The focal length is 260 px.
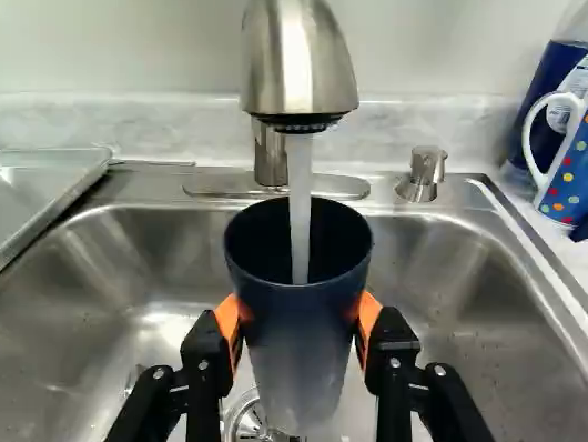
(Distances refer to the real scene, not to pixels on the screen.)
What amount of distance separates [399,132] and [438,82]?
81 mm

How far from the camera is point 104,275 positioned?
379 millimetres

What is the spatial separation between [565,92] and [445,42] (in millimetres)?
153

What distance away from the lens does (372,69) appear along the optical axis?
1.269ft

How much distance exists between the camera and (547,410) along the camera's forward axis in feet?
0.67

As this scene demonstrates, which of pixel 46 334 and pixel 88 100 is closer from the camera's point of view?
pixel 46 334

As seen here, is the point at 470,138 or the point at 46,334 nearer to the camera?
the point at 46,334

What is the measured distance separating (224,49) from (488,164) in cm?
42.0

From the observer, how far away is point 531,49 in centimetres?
35.9

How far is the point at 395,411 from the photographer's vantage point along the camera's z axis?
9.4cm

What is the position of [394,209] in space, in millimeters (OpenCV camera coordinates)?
(128, -14, 343)

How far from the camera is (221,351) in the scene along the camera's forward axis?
0.398 feet

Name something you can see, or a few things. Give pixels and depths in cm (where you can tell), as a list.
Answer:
- drain (261, 439): 32.3 cm
- blue bottle (554, 79): 29.7 cm
- metal tray (13, 211): 35.6 cm
- soap pump (421, 176): 34.2 cm
- dark blue cup (304, 351)

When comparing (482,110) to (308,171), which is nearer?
(308,171)

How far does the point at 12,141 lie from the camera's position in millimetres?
447

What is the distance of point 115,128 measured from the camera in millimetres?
428

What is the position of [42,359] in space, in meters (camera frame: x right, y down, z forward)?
(-0.294, 0.161, 0.290)

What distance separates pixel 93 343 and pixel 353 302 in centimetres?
41.4
